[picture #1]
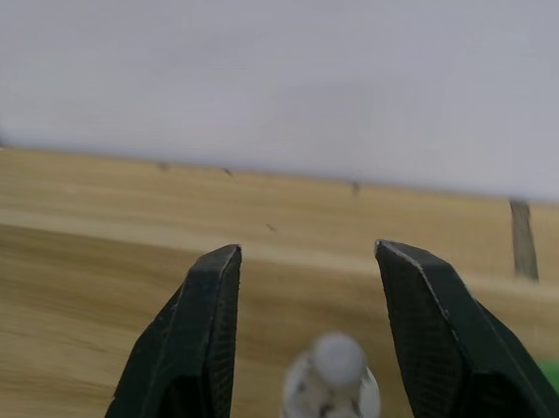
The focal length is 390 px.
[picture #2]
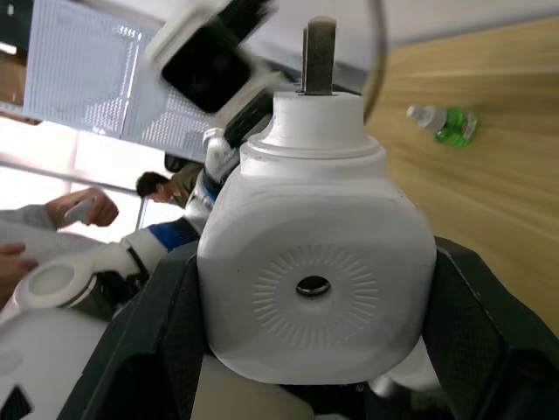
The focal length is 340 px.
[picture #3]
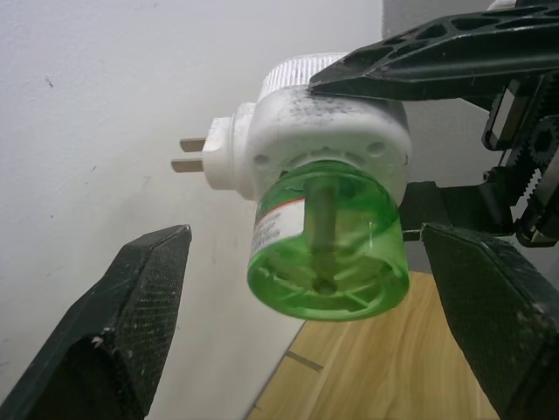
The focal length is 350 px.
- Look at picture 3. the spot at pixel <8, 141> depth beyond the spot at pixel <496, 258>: 59 millimetres
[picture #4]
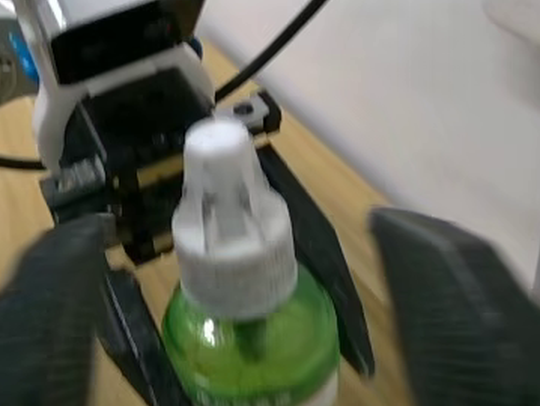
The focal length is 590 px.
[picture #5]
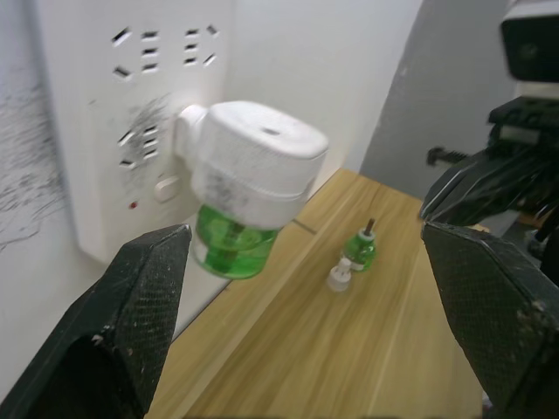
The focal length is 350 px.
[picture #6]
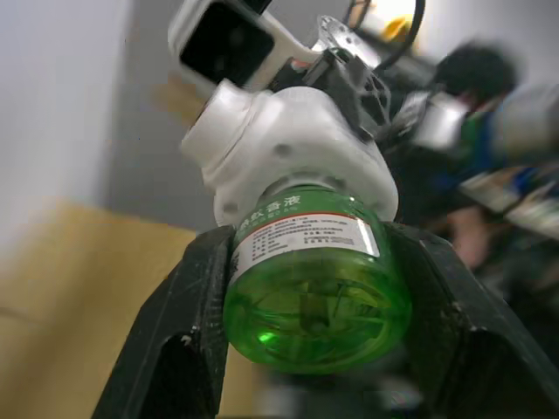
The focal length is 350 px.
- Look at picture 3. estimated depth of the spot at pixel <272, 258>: 88 millimetres
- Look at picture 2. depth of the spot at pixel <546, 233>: 292 millimetres
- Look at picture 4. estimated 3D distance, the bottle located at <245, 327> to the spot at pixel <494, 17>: 166 millimetres
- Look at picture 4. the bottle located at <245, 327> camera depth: 134 millimetres
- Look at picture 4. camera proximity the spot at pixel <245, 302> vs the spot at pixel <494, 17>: the spot at pixel <245, 302>
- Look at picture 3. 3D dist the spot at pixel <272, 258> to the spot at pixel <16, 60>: 128 millimetres
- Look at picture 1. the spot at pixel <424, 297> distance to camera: 71 millimetres
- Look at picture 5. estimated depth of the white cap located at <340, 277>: 419 millimetres
